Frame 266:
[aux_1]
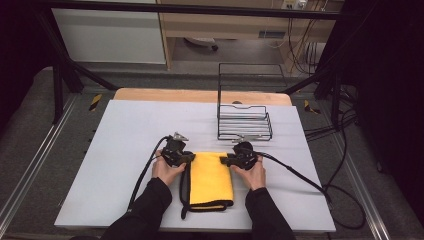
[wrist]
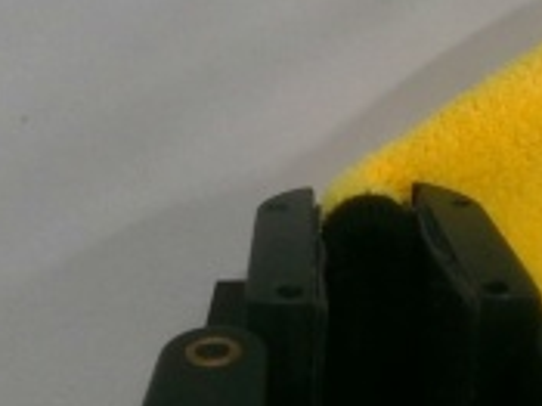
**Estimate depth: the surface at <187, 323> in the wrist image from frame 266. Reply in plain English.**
Somewhere near 11 cm.

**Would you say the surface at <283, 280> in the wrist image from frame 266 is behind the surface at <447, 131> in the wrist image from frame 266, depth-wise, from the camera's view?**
no

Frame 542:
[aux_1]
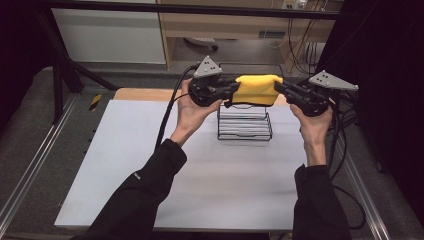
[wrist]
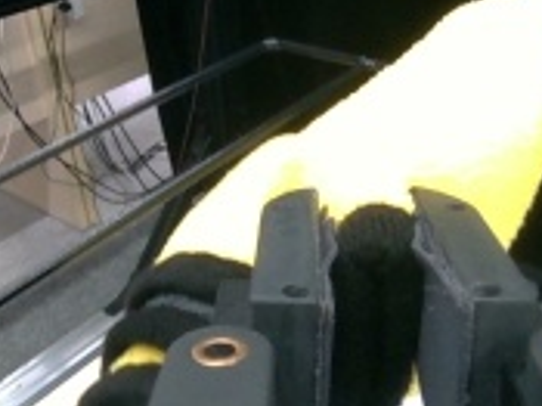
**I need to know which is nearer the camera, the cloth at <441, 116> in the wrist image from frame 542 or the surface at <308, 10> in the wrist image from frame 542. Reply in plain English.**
The nearer one is the cloth at <441, 116> in the wrist image from frame 542.

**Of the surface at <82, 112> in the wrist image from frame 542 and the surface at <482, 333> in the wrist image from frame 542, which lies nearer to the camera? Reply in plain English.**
the surface at <482, 333> in the wrist image from frame 542

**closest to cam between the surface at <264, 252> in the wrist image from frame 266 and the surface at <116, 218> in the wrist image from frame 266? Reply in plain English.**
Looks like the surface at <264, 252> in the wrist image from frame 266.

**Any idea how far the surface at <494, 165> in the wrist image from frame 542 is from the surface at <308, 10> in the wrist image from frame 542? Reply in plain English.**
131 cm or so.

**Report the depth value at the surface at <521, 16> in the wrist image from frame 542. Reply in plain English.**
Its depth is about 16 cm.

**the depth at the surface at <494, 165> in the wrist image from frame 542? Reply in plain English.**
Roughly 14 cm from the viewpoint.

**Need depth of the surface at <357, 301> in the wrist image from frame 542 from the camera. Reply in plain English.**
9 cm.

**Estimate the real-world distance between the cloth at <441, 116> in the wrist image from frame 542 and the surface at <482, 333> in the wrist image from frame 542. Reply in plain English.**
About 8 cm apart.

